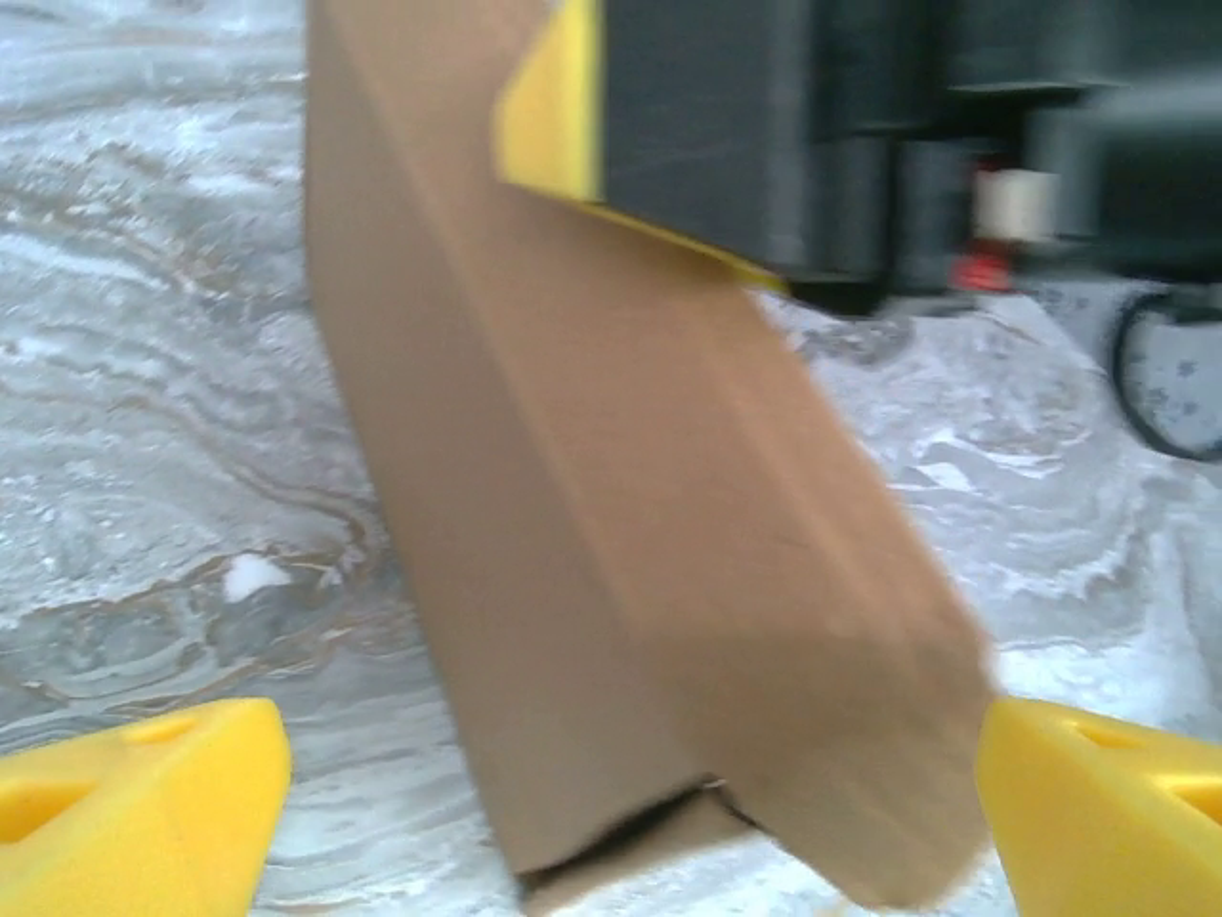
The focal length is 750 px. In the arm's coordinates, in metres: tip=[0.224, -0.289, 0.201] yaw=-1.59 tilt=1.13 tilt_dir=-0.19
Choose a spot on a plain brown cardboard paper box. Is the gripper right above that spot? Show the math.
Plain brown cardboard paper box: pixel (676, 591)
Spot straight below the gripper: (428, 911)
Gap right in the image ≈ 0.015 m
Gap up in the image ≈ 0.032 m
Image right, in the arm's axes = (cos(yaw), sin(yaw)) = (cos(-1.59), sin(-1.59)) = (-0.019, -1.000)
Image up, in the arm's axes = (-sin(yaw), cos(yaw)) = (1.000, -0.019)
Move = gap right × image right + gap up × image up = 0.015 × (-0.019, -1.000) + 0.032 × (1.000, -0.019) = (0.032, -0.016) m
Target = tip + move = (0.224, -0.289) + (0.032, -0.016) = (0.256, -0.305) m
Length of the move = √(0.032² + (-0.016)²) = 0.036 m
Lined up (within 0.02 m)? 0.036 ≥ 0.02, so no
